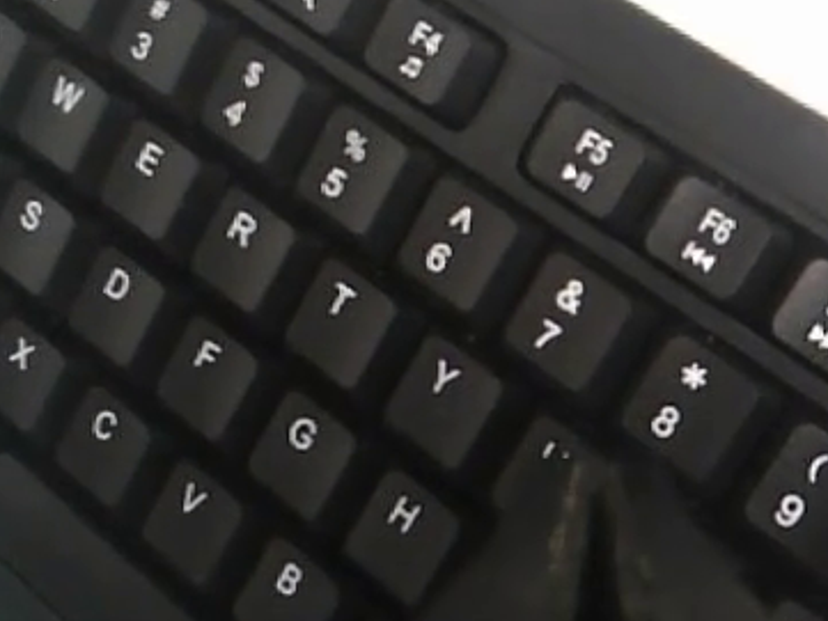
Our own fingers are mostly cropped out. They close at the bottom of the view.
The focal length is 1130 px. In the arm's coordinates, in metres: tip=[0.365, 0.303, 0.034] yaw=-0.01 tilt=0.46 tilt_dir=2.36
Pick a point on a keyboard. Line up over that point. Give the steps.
Keyboard: pixel (290, 216)
Where the gripper would land: (655, 541)
Error right in the image ≈ -0.056 m
Error up in the image ≈ 0.040 m
Image right, in the arm's axes = (cos(yaw), sin(yaw)) = (cos(-0.01), sin(-0.01)) = (1.000, -0.010)
Image up, in the arm's axes = (-sin(yaw), cos(yaw)) = (0.010, 1.000)
Move = error right × image right + error up × image up = -0.056 × (1.000, -0.010) + 0.040 × (0.010, 1.000) = (-0.056, 0.041) m
New position = tip + move = (0.365, 0.303) + (-0.056, 0.041) = (0.309, 0.344) m
Length of the move = √((-0.056)² + 0.041²) = 0.069 m
Lined up before the move (within 0.02 m)? 0.069 ≥ 0.02, so no
